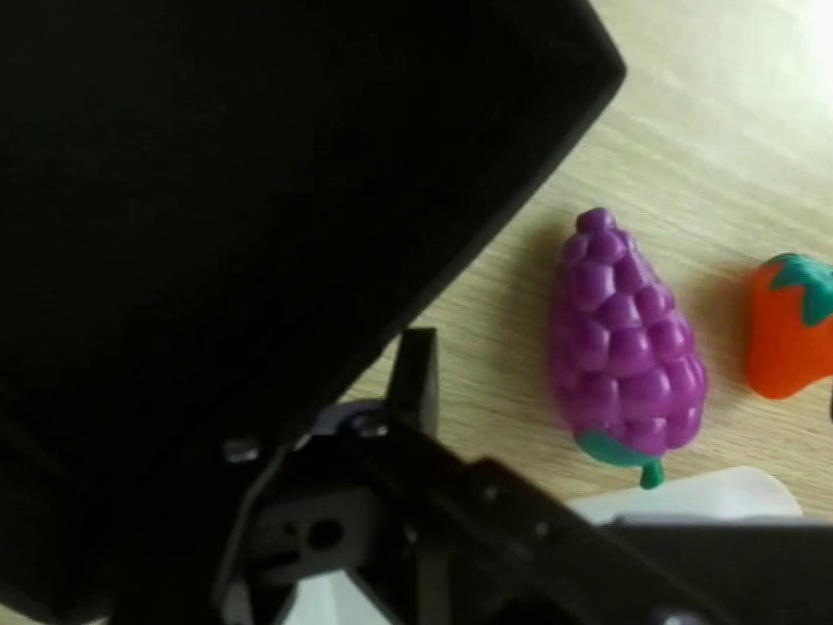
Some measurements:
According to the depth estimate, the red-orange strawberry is 0.237 metres from the camera.
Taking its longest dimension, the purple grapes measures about 0.065 metres.
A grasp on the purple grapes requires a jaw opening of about 0.044 metres.
